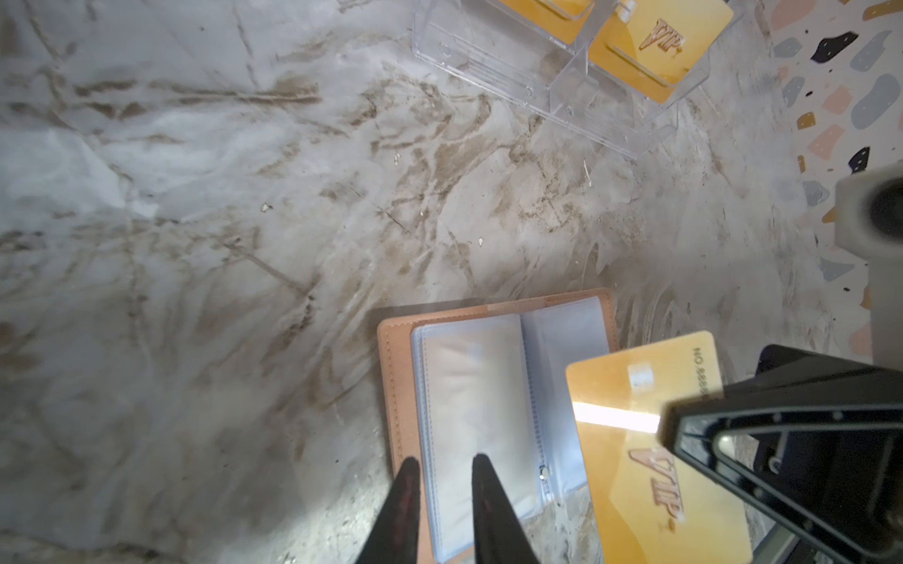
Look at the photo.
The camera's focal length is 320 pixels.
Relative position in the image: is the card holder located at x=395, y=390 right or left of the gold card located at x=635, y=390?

left

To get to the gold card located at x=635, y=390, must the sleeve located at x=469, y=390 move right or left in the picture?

right

